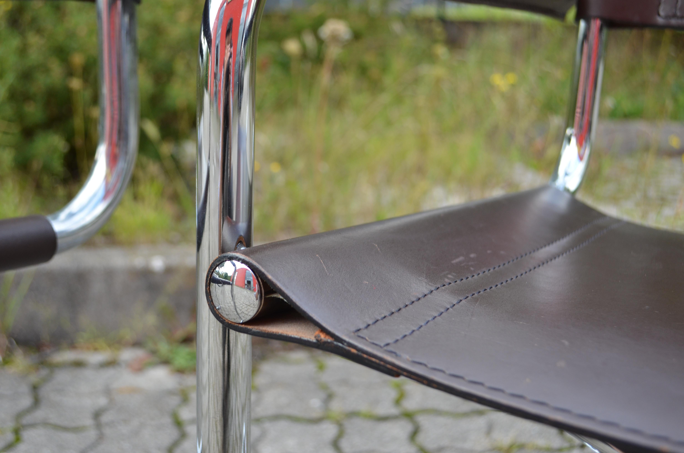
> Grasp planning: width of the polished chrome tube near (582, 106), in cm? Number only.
2.9
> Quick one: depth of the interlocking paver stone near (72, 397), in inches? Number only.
51.2
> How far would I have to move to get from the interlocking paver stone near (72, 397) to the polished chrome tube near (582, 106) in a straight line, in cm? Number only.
86.5
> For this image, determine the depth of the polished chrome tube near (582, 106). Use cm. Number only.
90.1
